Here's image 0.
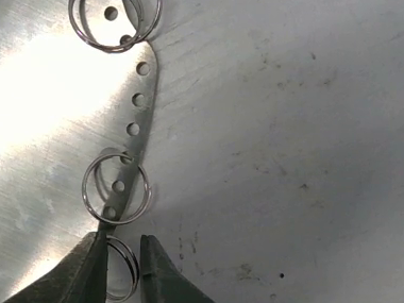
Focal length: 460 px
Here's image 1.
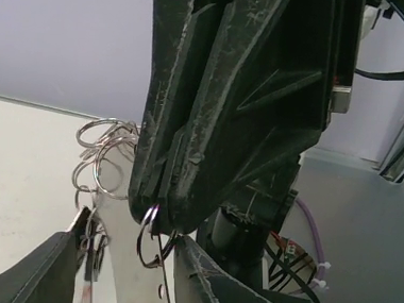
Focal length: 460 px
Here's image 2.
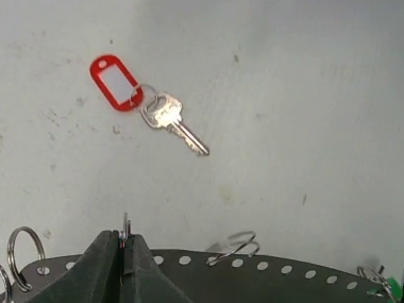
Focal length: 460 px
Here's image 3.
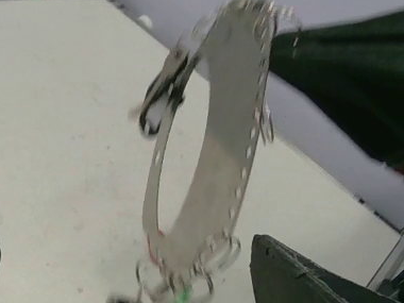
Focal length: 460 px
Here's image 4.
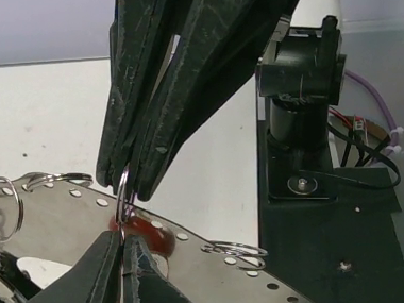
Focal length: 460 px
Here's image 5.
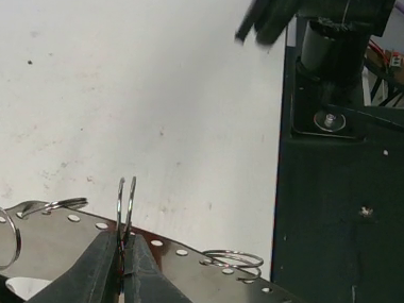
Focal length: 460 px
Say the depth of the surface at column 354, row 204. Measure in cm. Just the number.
42.1

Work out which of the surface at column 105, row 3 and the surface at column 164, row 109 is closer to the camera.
surface at column 164, row 109

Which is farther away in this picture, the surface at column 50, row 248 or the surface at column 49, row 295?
surface at column 50, row 248

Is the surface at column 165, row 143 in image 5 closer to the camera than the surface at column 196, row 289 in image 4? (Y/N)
N.

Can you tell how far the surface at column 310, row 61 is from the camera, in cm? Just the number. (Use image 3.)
22.4

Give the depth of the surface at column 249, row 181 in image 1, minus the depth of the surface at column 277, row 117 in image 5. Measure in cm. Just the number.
-35.1

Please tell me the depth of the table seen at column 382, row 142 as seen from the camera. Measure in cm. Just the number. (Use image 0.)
15.1

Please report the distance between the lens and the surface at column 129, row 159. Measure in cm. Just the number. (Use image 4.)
13.7

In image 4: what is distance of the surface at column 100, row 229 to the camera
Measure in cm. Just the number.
15.2

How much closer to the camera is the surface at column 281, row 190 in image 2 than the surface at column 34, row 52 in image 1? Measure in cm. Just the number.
49.4

